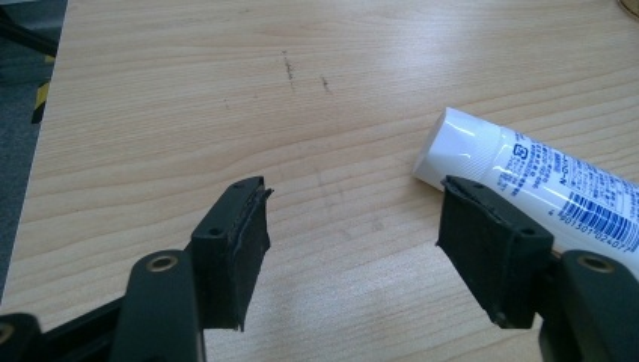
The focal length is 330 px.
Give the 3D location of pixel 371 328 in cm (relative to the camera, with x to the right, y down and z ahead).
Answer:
(2.2, 6.1, 13.6)

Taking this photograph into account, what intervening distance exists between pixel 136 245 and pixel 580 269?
0.165 meters

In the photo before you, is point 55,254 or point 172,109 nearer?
point 55,254

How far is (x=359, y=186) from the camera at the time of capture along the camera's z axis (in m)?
0.172

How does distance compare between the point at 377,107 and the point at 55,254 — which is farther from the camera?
the point at 377,107

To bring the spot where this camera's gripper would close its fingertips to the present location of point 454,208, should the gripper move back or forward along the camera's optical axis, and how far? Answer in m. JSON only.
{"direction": "back", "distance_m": 0.021}

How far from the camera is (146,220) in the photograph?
16.0cm

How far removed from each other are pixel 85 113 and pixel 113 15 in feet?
0.337

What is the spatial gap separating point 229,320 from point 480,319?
114 mm

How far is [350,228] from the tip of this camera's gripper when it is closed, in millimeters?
49

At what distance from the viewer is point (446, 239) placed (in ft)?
0.325

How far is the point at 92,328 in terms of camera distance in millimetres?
60

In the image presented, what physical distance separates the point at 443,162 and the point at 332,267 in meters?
0.068

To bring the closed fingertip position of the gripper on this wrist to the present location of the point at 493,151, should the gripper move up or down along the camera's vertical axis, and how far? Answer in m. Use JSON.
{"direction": "up", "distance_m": 0.020}

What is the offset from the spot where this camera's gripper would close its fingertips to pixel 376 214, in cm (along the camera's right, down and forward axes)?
(1.8, 0.9, 5.0)

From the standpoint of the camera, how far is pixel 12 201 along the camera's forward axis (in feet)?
3.305

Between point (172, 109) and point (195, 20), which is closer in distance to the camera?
point (172, 109)

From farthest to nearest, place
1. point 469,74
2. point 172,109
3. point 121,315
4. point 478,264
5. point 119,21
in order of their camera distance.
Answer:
point 119,21
point 469,74
point 172,109
point 478,264
point 121,315

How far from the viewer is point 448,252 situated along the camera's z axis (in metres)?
0.098

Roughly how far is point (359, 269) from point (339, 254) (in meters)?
0.011

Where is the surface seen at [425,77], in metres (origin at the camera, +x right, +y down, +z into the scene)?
(0.071, -0.069, 0.218)

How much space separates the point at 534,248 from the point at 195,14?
273 mm

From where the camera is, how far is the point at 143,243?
0.154m

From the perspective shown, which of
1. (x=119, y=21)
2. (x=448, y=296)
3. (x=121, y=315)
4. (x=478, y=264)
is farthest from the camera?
(x=119, y=21)

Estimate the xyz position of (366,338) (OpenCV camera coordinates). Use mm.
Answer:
(19, 65, 134)

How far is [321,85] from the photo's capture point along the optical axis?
0.212 metres

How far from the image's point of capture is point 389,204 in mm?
167
